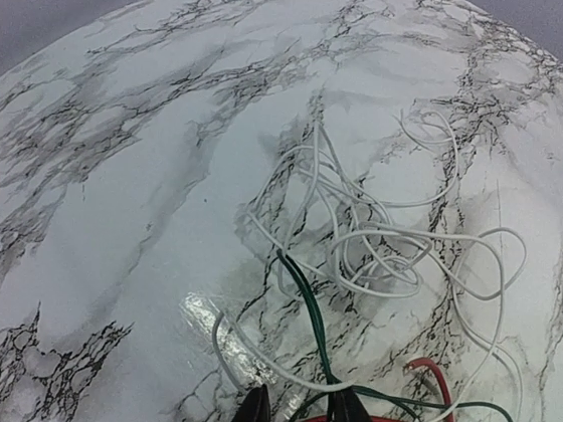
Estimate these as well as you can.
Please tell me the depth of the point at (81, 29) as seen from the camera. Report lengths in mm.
291
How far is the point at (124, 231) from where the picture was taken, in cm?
17.1
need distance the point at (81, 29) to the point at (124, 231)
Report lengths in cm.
27.5
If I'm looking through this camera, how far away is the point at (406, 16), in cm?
32.0
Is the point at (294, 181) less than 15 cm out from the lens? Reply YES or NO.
NO.
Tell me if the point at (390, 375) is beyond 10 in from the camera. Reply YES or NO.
NO.
